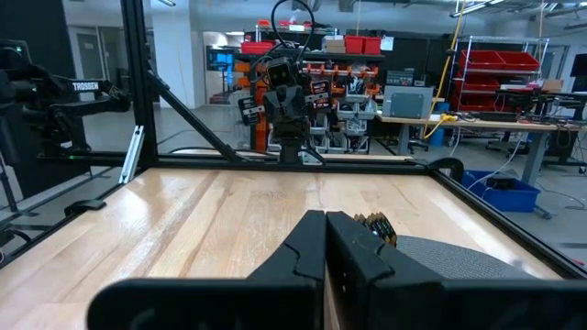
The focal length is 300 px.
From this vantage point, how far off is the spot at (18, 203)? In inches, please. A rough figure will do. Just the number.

89

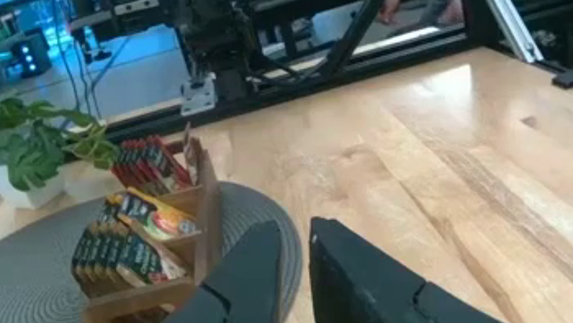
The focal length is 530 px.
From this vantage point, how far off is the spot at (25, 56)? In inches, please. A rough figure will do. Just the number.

177

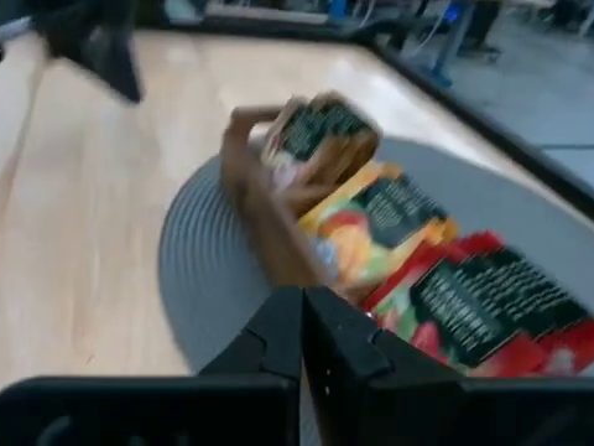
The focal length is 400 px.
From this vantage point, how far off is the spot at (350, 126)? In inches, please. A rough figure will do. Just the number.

11

